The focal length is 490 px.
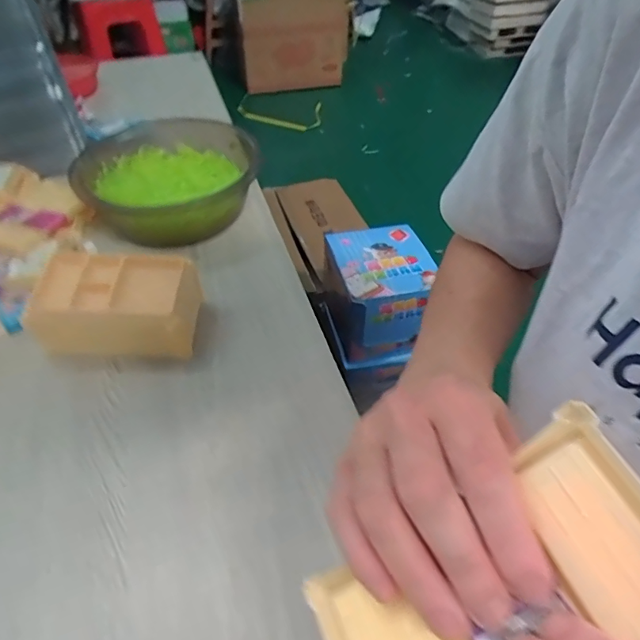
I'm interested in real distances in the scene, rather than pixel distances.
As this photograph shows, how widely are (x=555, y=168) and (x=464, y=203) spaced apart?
93 millimetres

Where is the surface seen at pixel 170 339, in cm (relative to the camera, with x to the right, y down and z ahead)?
(-13.5, 1.8, 44.7)

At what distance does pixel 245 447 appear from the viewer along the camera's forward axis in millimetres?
407

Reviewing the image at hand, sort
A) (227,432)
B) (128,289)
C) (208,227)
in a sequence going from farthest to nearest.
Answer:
(208,227) > (128,289) > (227,432)

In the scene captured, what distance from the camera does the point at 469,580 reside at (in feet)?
0.540

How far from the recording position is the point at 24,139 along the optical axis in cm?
68.3

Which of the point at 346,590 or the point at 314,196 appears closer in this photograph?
the point at 346,590

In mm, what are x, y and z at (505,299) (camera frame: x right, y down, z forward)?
(132, -14, 351)

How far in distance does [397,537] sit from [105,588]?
256 millimetres

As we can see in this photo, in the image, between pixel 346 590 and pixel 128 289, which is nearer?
pixel 346 590

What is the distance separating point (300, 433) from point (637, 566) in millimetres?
287

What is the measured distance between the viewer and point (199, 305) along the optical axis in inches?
20.10

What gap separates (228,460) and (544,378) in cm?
25.1

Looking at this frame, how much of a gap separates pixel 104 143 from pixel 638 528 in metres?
0.742

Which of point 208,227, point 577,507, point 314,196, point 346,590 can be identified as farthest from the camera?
point 314,196

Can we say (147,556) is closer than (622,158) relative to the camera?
No

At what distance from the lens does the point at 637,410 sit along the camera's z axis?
0.695 ft

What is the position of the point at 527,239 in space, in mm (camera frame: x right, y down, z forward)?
(138, -53, 328)

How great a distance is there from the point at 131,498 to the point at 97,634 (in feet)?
0.291

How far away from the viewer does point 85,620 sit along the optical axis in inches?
12.67

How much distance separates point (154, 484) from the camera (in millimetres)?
384

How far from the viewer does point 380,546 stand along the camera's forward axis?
178 mm

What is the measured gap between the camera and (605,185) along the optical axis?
221 mm
